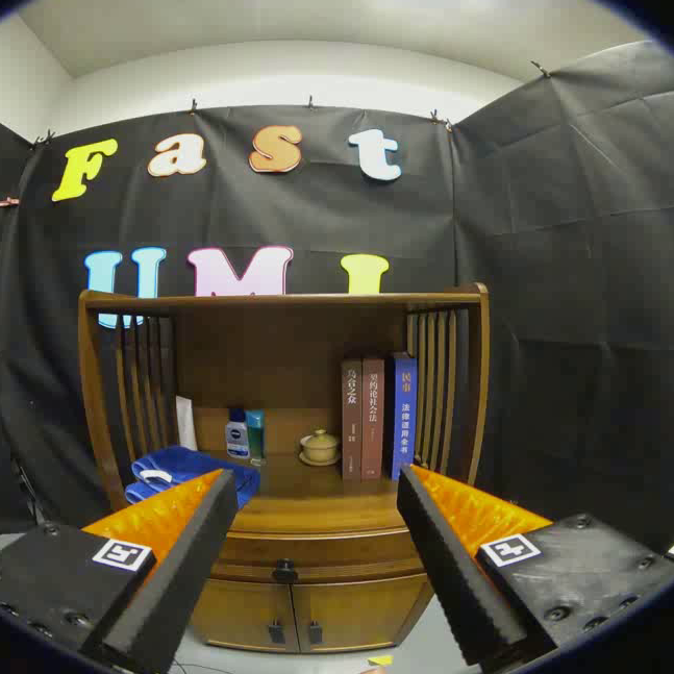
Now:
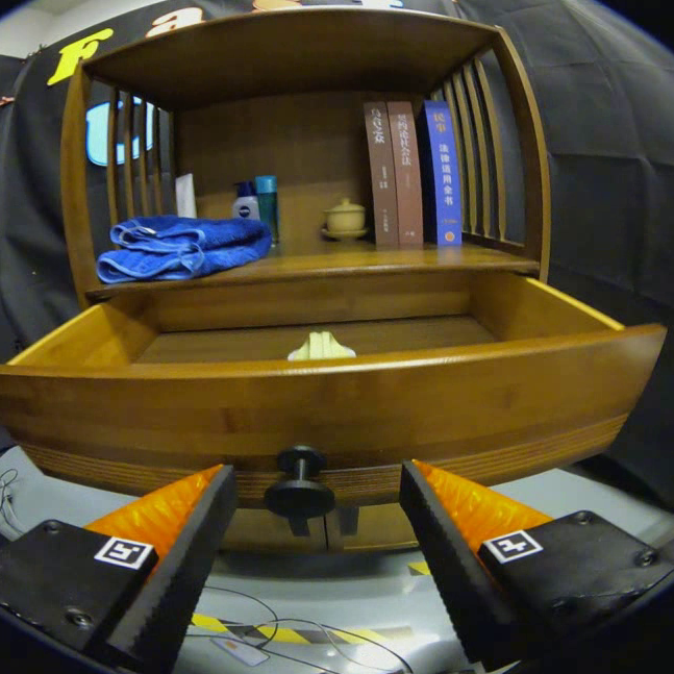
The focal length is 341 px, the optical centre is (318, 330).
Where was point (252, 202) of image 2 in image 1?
[242, 428]
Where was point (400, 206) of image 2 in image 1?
[364, 453]
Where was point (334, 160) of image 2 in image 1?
[314, 387]
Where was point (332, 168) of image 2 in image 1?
[312, 394]
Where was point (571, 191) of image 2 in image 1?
[530, 377]
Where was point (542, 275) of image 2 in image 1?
hidden
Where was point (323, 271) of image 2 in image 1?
[298, 535]
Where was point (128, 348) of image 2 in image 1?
hidden
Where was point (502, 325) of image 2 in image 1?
hidden
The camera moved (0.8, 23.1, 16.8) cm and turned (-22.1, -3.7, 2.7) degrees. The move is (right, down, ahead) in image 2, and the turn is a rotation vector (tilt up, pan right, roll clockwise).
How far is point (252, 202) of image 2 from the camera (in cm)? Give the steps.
Match in image 1: (242, 428)
Lens distortion: too large to triangulate
Depth ≈ 57.4 cm
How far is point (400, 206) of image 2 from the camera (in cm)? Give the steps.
Match in image 1: (364, 453)
Lens distortion: too large to triangulate
Depth ≈ 47.6 cm
